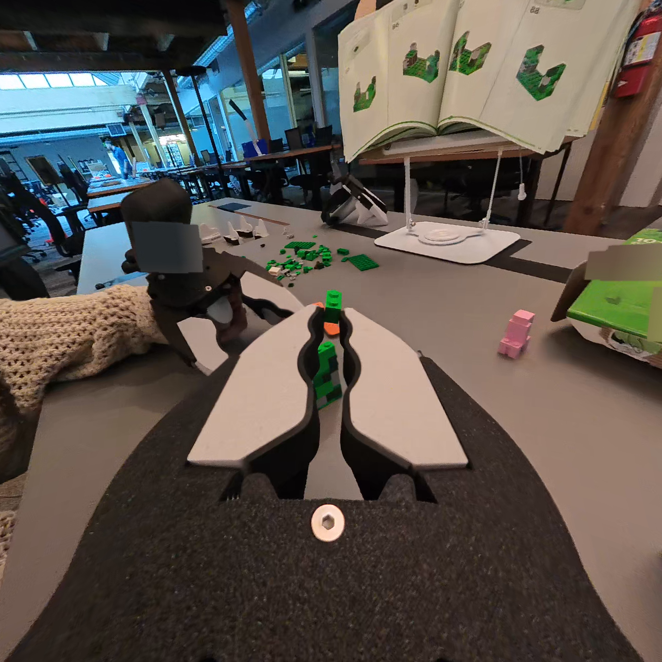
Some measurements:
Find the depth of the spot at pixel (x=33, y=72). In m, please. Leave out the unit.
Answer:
4.64
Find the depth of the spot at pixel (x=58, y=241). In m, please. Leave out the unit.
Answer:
2.63
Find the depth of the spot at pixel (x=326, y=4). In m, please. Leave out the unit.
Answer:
4.19
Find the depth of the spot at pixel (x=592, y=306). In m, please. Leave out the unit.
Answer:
0.23
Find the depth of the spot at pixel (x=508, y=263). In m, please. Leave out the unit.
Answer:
0.42
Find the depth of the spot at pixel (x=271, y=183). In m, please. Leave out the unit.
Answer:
3.99
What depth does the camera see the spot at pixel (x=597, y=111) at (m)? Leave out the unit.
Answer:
0.35
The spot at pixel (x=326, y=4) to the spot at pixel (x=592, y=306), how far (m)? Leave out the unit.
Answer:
6.30
